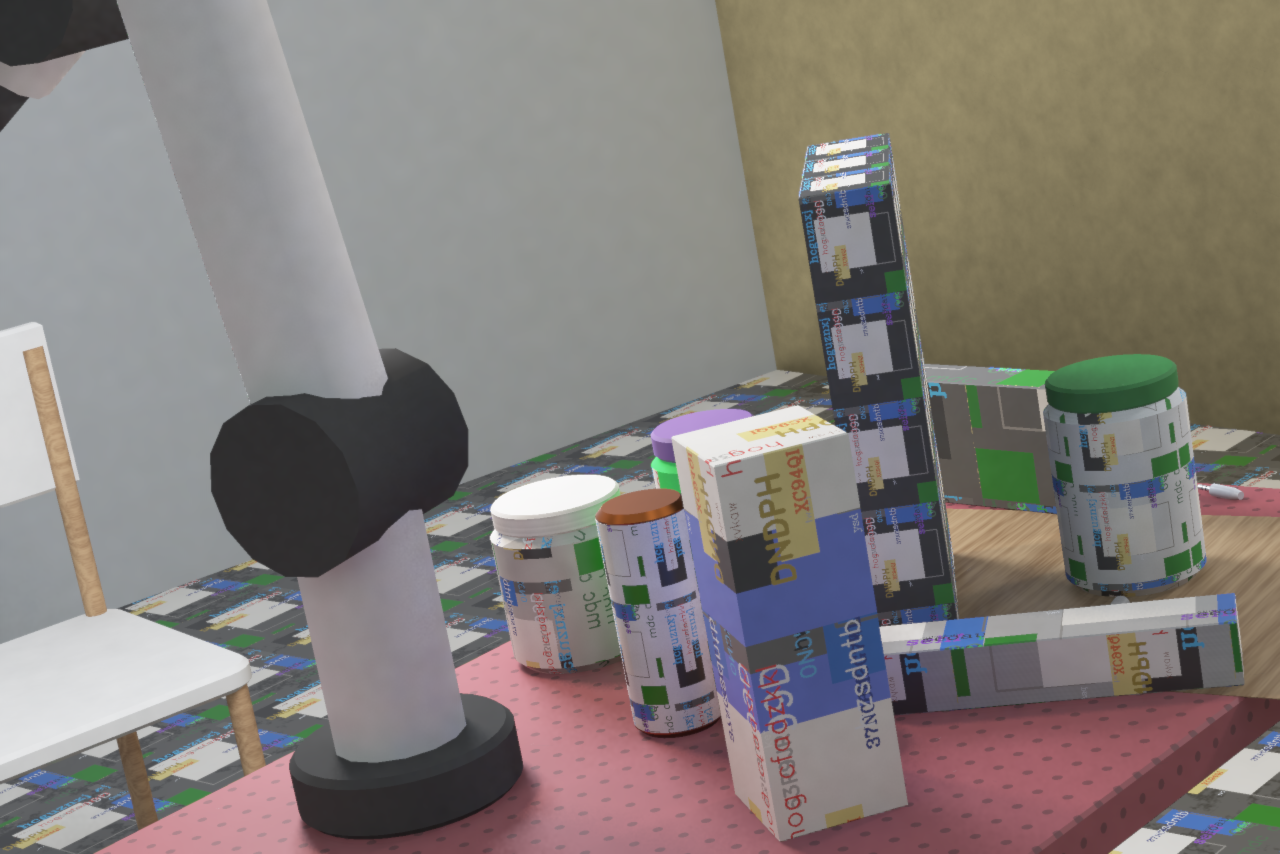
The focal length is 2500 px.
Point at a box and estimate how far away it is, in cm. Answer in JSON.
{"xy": [878, 373], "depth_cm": 142.0}
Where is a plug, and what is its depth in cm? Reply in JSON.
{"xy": [1222, 491], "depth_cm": 164.4}
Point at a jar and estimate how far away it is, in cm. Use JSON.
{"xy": [1124, 475], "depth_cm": 147.5}
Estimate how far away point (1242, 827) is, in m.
3.117
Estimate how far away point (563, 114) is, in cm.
541.7
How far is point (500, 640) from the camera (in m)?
4.313
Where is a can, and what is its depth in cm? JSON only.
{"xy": [658, 613], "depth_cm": 138.9}
